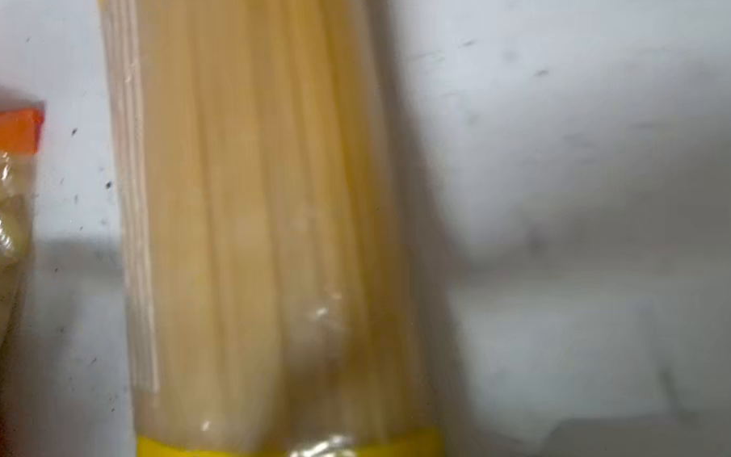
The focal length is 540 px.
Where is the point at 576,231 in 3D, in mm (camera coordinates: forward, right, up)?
(93, 36, 0)

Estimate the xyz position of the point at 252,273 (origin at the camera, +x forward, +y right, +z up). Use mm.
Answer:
(107, -22, -8)

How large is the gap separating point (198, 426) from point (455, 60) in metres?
0.09

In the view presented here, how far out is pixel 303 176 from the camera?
10.2cm

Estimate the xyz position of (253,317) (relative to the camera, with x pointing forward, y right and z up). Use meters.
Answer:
(0.107, -0.022, -0.016)

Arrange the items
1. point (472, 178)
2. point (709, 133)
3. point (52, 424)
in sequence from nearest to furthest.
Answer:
point (709, 133), point (472, 178), point (52, 424)

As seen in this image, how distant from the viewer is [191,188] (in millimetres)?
115

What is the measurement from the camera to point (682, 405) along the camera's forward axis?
8.6 cm

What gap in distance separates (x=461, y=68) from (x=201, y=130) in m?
0.06

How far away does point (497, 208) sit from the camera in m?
0.10

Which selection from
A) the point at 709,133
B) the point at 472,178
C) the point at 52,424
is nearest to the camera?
the point at 709,133

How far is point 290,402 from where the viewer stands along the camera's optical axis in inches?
4.06

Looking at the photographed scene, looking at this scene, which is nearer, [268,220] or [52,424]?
[268,220]

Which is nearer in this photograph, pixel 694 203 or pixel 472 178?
pixel 694 203

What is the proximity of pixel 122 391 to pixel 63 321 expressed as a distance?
0.04m

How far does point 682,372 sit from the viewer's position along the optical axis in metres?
0.09

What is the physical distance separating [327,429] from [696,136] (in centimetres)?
7.5

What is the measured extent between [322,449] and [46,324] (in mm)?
160

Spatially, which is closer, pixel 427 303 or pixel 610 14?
pixel 610 14

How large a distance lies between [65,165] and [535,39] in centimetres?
17.7

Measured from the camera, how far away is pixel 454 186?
107mm

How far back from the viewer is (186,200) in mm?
116

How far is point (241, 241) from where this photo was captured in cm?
10.9
